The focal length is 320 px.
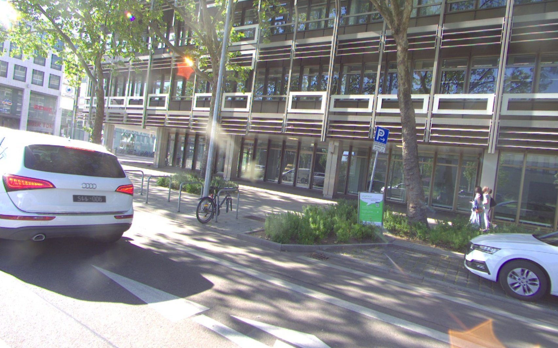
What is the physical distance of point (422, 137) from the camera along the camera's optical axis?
15125 mm

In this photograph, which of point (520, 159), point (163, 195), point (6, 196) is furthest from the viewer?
point (520, 159)

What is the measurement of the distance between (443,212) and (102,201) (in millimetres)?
17102

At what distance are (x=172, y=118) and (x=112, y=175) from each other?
18.9 metres

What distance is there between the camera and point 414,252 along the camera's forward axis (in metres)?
7.98

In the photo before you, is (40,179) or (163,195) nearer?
(40,179)

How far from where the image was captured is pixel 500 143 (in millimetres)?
12786

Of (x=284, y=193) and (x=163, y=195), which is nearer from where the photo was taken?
(x=163, y=195)

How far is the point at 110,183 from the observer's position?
4835 millimetres

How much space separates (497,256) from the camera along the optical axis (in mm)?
5588

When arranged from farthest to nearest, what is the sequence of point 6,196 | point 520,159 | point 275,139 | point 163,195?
point 275,139, point 520,159, point 163,195, point 6,196

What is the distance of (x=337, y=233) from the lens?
8.35 metres

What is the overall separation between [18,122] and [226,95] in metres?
69.0

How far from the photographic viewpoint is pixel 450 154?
56.7 ft

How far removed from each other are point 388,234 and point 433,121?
279 inches

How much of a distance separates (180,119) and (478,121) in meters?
17.8

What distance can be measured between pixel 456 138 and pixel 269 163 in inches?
497

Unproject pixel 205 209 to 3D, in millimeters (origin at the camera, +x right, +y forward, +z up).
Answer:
(-1906, 8459, -877)

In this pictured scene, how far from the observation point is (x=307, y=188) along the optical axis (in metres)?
21.9

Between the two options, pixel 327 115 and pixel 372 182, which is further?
pixel 372 182

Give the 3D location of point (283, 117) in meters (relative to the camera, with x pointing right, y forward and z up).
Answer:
(0.28, 18.09, 3.05)

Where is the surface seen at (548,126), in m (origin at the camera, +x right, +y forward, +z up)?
(10.18, 11.85, 1.72)

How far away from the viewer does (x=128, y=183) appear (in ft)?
17.0
